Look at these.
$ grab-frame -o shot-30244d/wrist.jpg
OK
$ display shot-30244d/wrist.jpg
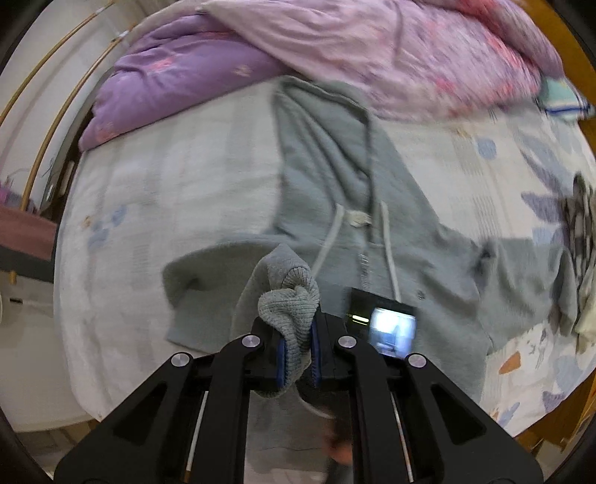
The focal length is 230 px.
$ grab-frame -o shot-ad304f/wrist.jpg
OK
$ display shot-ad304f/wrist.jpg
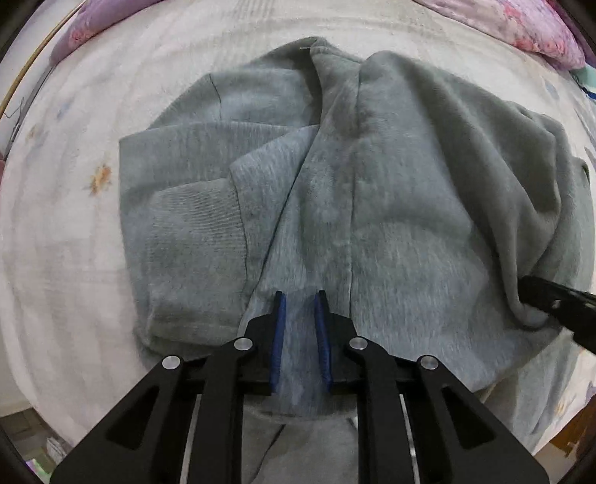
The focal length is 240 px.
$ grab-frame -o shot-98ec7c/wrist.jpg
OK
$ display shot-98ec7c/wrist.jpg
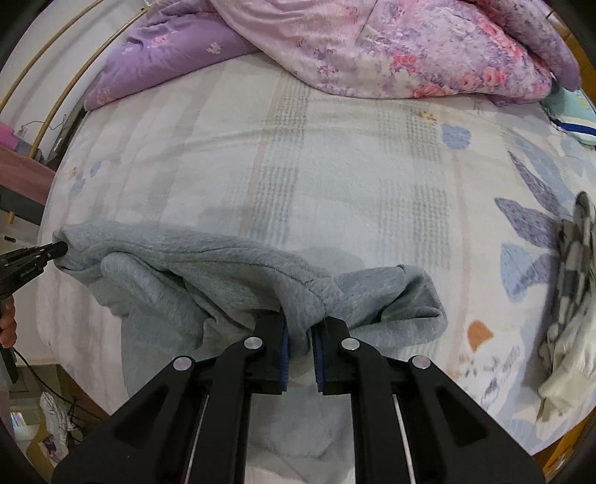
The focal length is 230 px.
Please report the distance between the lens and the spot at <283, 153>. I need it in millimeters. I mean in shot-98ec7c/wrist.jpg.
approx. 321 millimeters
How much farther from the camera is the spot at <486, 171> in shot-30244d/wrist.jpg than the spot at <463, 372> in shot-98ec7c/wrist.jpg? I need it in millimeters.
96 millimeters
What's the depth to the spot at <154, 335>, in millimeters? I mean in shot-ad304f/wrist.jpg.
approx. 106 millimeters
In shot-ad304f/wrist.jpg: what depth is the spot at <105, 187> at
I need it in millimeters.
approx. 152 millimeters
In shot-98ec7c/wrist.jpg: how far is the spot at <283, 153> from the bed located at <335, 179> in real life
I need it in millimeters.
approx. 88 millimeters
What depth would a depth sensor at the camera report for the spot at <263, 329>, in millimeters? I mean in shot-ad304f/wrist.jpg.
approx. 85 millimeters
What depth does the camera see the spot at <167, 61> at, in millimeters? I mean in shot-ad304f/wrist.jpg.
approx. 167 millimeters
